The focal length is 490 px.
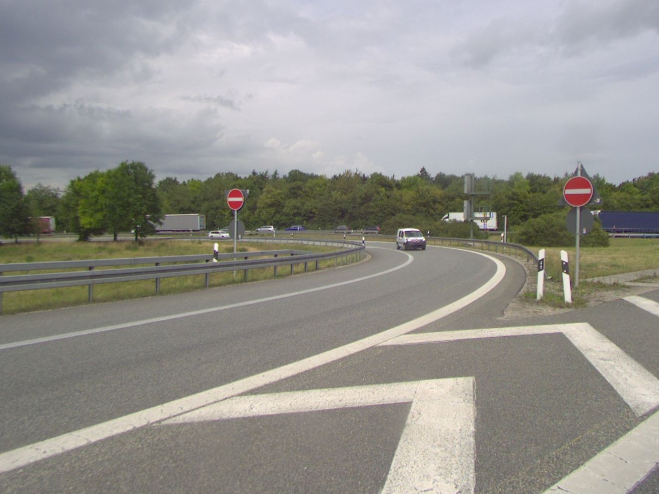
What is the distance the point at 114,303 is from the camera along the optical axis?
36.1ft

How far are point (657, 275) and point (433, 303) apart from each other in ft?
32.5

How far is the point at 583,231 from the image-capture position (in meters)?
43.3

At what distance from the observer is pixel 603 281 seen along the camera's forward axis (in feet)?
43.6

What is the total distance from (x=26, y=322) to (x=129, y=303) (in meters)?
2.54

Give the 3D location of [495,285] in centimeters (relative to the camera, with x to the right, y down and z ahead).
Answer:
(430, 96, 1280)

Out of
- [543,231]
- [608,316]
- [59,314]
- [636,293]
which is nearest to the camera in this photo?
[608,316]

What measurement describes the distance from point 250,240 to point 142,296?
199ft

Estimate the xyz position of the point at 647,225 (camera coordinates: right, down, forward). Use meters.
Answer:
(46.51, -3.07, 72.24)

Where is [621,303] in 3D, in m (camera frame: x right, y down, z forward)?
(5.71, 1.06, 9.72)

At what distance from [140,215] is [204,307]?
67742mm

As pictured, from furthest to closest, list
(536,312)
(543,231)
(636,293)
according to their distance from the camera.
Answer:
(543,231)
(636,293)
(536,312)

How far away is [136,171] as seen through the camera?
2948 inches

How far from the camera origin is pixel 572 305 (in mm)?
9599

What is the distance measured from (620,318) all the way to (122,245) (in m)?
76.5

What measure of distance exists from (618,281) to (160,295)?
39.6ft

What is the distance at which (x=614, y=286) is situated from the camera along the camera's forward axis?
501 inches

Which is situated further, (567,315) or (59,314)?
(59,314)

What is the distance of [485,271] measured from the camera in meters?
17.7

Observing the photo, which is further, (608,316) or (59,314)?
(59,314)

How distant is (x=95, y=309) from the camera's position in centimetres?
991

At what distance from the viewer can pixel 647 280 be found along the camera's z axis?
550 inches
